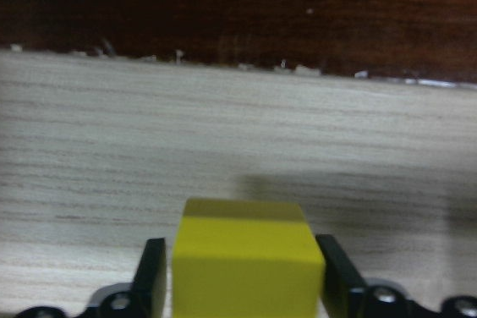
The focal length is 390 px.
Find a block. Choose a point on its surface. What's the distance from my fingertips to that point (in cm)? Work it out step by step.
Where the fingertips would meet: at (239, 257), depth ≈ 16.0 cm
Block: at (249, 260), depth ≈ 11.9 cm
Forward = object depth - fingertip depth = 11.9 - 16.0 = -4.1 cm
Right of the fingertips ≈ 0.0 cm
Down from the fingertips ≈ -1.4 cm
Total distance = sqrt(forward^2 + right^2 + down^2) = sqrt((-4.1)^2 + 0.0^2 + (-1.4)^2) = 4.3 cm
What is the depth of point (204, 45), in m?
0.110
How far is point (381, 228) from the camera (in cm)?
20.2
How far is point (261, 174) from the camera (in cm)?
20.1
